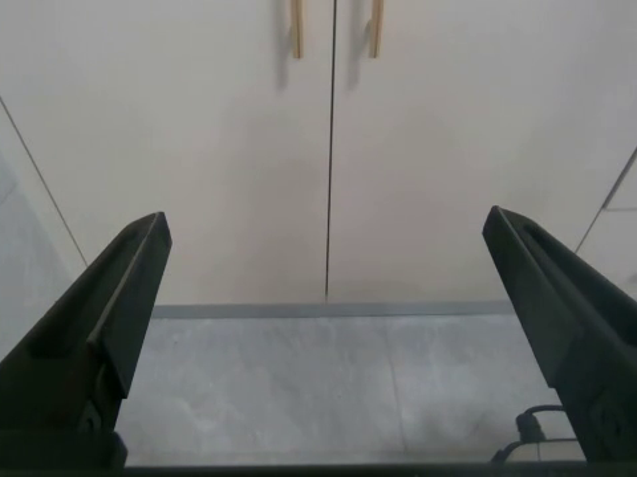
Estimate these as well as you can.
Prompt: How far is the cupboard doors located at <206, 134> to pixel <36, 45>?
Options: 20 centimeters | 40 centimeters | 10 centimeters | 81 centimeters
Response: 20 centimeters

Prompt: how far away is pixel <260, 47> from pixel <449, 81>
Options: 21 centimeters | 88 centimeters | 178 centimeters | 43 centimeters
Response: 21 centimeters

Prompt: Depth of pixel <260, 47> from the viewer?
Options: 28 centimeters | 45 centimeters
Response: 45 centimeters

Prompt: The cupboard doors located at <206, 134> — depth?
Options: 52 centimeters | 26 centimeters | 105 centimeters
Response: 52 centimeters

Prompt: What's the range from the camera to pixel <36, 45>?
Options: 71 centimeters | 44 centimeters | 115 centimeters
Response: 44 centimeters

Prompt: What depth would a depth sensor at the camera report for pixel <305, 133>?
Options: 26 centimeters | 53 centimeters
Response: 53 centimeters

Prompt: Depth estimate for pixel <215, 435>, please.
Options: 38 centimeters | 69 centimeters
Response: 69 centimeters

